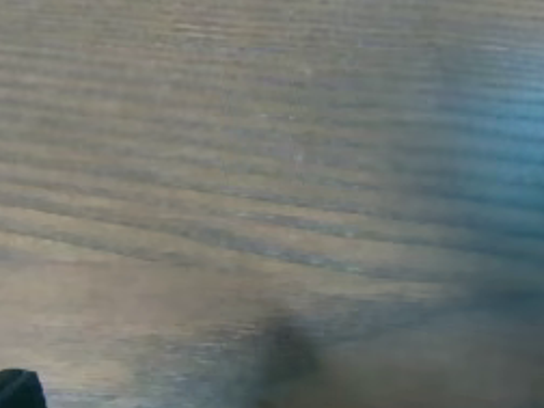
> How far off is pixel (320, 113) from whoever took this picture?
20.8 cm
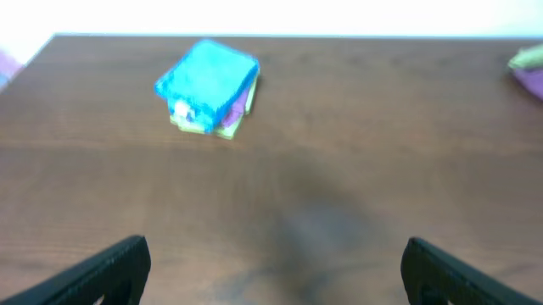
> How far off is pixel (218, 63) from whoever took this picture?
49.9 cm
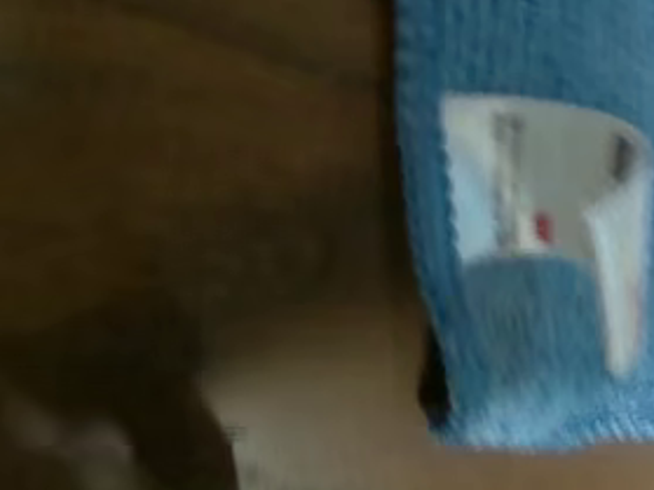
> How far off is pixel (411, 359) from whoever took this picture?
10.0 cm
